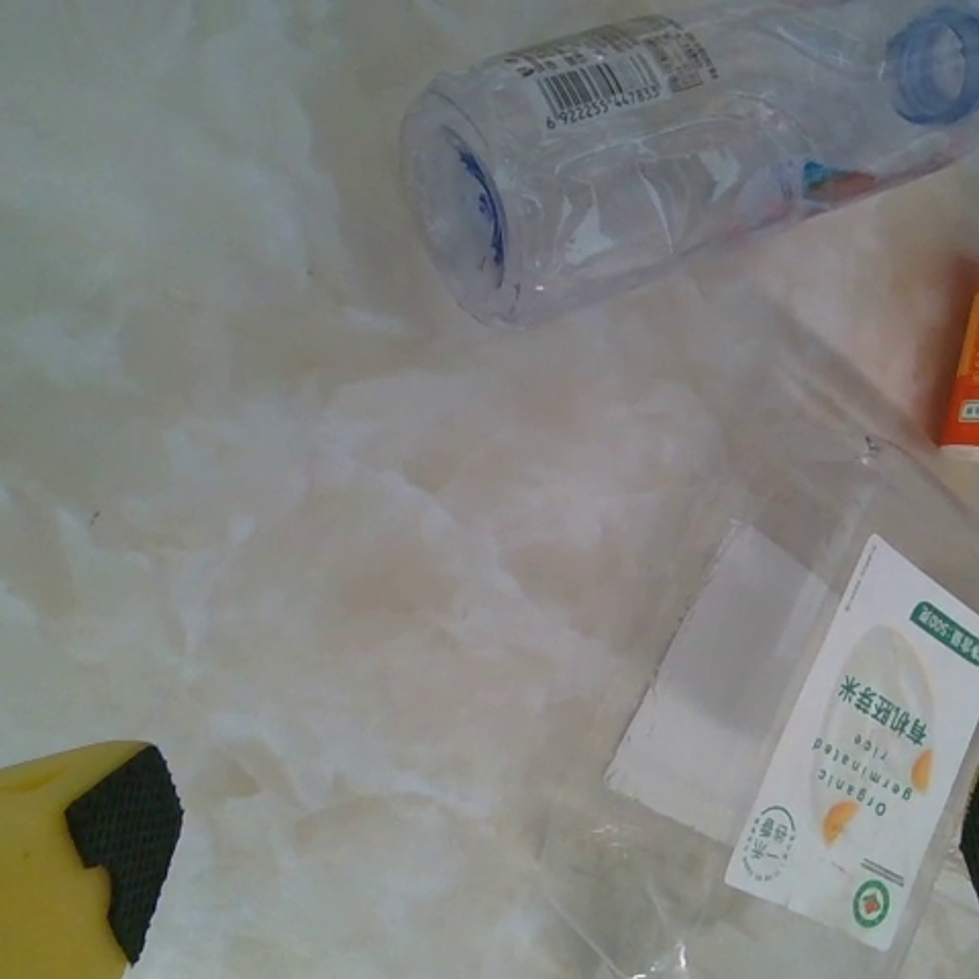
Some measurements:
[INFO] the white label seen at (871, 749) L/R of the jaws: right
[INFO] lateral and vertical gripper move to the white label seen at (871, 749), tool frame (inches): right 2.9, then down 2.7
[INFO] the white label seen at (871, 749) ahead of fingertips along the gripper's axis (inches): 3.1
